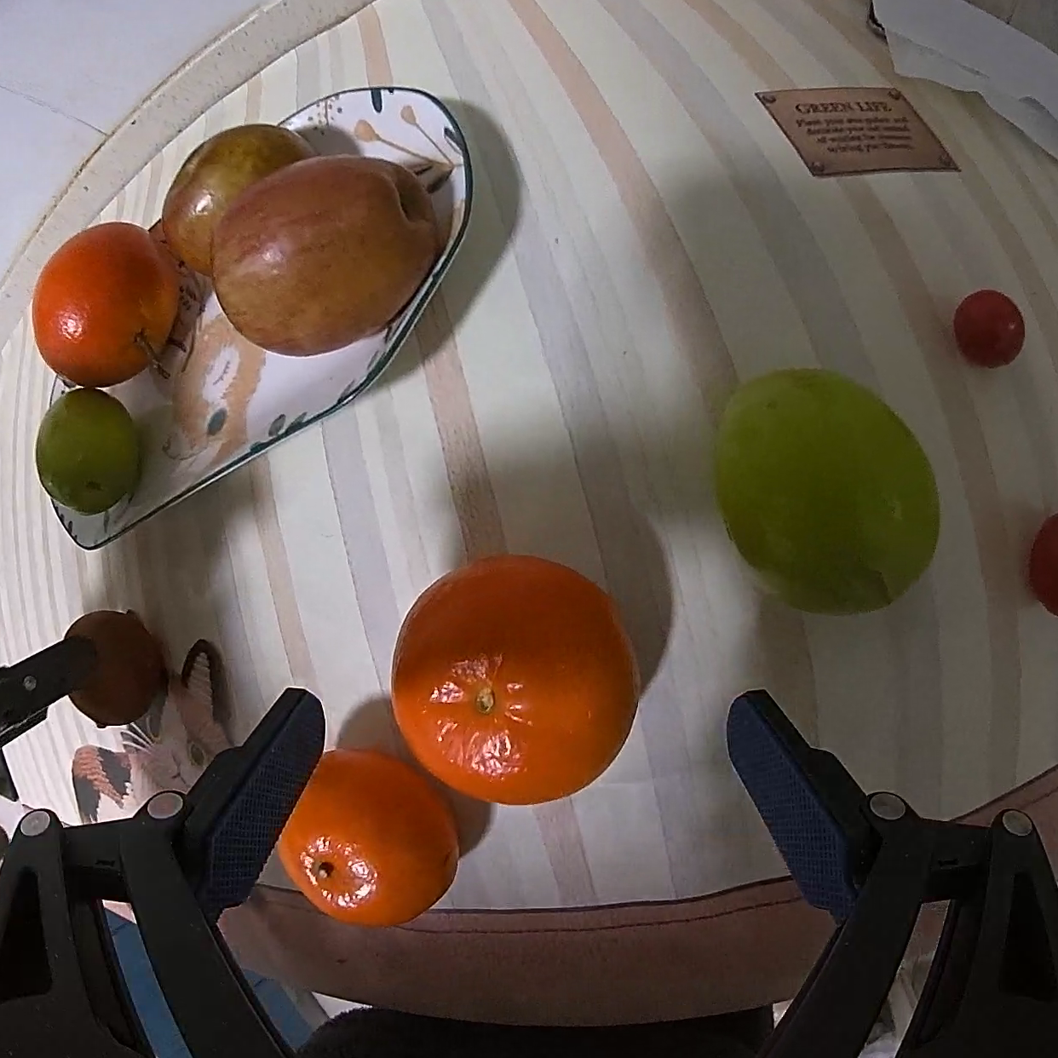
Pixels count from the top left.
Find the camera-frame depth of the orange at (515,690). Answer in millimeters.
109

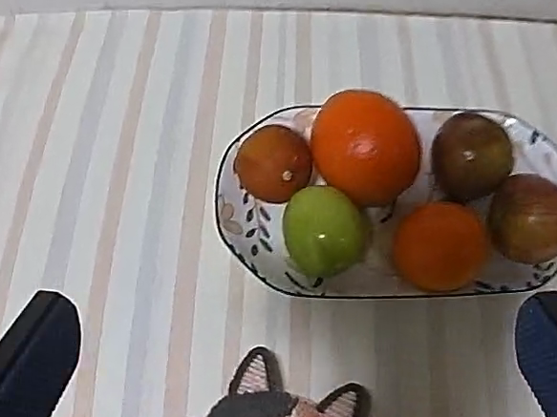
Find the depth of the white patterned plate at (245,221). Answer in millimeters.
411

